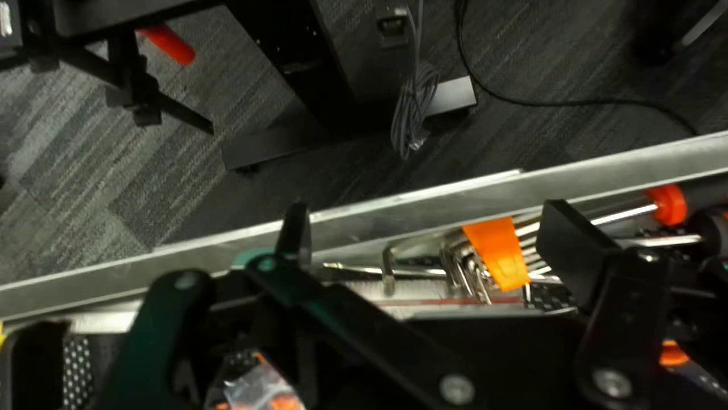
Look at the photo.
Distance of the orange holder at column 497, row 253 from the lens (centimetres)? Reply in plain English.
From the lens, the orange holder at column 497, row 253 is about 21 centimetres away.
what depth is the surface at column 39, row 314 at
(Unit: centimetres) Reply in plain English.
The surface at column 39, row 314 sits 24 centimetres from the camera.
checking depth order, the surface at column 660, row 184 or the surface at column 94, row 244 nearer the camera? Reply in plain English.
When the surface at column 660, row 184 and the surface at column 94, row 244 are compared by distance to the camera, the closer is the surface at column 660, row 184.
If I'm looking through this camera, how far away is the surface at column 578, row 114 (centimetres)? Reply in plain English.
In this image, the depth of the surface at column 578, row 114 is roughly 102 centimetres.
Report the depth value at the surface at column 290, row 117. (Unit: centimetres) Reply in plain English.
As far as I can tell, the surface at column 290, row 117 is 114 centimetres from the camera.
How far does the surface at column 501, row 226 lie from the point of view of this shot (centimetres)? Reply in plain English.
The surface at column 501, row 226 sits 21 centimetres from the camera.
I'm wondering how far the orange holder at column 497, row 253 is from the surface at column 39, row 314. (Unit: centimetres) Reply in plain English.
Taking depth into account, the surface at column 39, row 314 and the orange holder at column 497, row 253 are 26 centimetres apart.
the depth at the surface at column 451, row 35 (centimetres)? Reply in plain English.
The range from the camera to the surface at column 451, row 35 is 108 centimetres.
